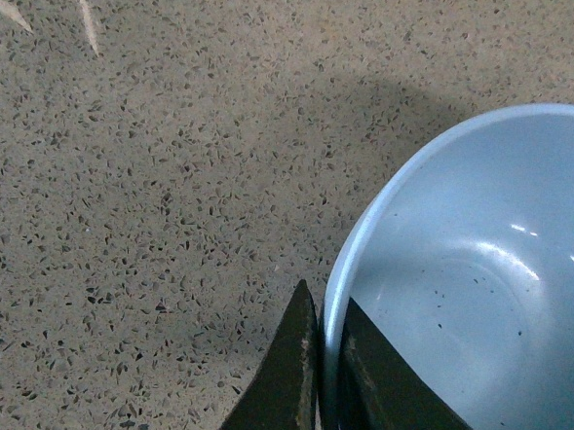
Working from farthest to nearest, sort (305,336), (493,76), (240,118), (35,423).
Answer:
(493,76), (240,118), (35,423), (305,336)

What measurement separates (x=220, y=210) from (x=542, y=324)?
121mm

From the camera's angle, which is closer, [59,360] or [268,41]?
[59,360]

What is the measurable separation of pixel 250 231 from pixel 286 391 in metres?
0.084

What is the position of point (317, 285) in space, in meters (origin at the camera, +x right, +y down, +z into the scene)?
(0.011, 0.026, 0.144)

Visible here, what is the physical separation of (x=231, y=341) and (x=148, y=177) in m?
0.066

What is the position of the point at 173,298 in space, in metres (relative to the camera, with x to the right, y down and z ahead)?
(-0.039, 0.029, 0.133)

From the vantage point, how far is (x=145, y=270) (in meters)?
0.133

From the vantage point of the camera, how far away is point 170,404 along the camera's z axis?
0.411 feet

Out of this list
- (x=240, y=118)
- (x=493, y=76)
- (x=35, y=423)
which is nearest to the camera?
(x=35, y=423)

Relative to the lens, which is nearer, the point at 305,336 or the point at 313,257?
the point at 305,336

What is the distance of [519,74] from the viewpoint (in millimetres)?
187

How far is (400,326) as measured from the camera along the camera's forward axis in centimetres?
13.2

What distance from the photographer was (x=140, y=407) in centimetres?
12.3

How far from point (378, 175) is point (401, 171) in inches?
3.02

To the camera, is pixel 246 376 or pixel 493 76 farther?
pixel 493 76

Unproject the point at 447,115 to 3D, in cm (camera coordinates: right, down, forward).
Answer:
(7.1, -4.4, 17.3)

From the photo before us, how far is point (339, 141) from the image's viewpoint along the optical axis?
6.30 inches

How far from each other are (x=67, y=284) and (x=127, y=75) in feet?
0.266

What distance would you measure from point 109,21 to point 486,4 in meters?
0.178

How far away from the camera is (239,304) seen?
137 millimetres

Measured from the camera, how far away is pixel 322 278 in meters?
0.145

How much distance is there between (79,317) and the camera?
12.6 cm
